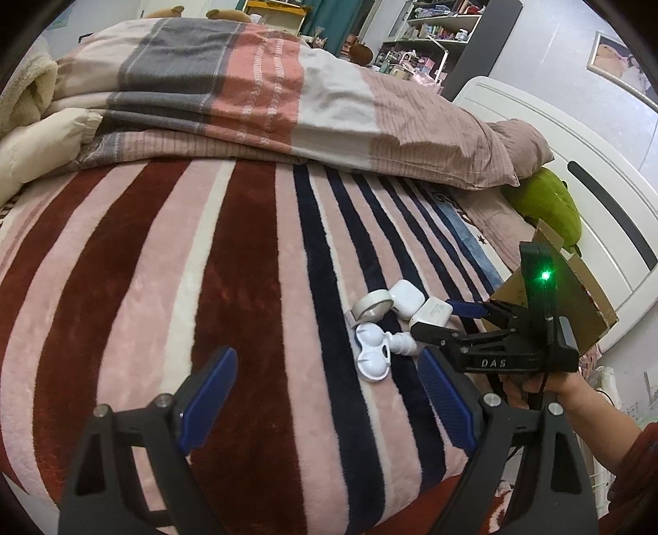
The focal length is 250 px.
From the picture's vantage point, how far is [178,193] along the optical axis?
278 millimetres

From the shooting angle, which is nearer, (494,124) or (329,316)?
(329,316)

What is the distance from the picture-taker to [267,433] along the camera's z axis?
149 millimetres

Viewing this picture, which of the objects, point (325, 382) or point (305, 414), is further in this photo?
point (325, 382)

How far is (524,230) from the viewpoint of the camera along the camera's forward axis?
529 mm

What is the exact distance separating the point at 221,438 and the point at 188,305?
11.1 cm

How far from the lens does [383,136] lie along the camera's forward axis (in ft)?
1.429

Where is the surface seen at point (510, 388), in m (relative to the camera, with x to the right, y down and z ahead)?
(0.192, 0.115, 0.196)

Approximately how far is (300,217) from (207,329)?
0.205 metres

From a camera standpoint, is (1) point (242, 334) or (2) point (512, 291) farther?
(2) point (512, 291)

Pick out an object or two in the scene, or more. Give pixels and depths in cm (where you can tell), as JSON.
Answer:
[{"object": "folded quilt", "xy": [246, 94], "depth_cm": 33.3}, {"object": "striped blanket", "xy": [246, 267], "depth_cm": 24.3}, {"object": "white headboard", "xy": [596, 185]}, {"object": "green plush toy", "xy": [547, 206]}, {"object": "cardboard box", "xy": [575, 296]}]

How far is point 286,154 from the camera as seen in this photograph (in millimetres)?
420

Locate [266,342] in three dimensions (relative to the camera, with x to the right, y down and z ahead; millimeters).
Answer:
(-50, 52, 198)

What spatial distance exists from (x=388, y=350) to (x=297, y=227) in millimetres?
186

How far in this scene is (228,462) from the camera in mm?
125

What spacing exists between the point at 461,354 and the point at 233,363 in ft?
0.532

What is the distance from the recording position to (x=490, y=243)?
1.805ft

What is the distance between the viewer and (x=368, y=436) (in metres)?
0.171
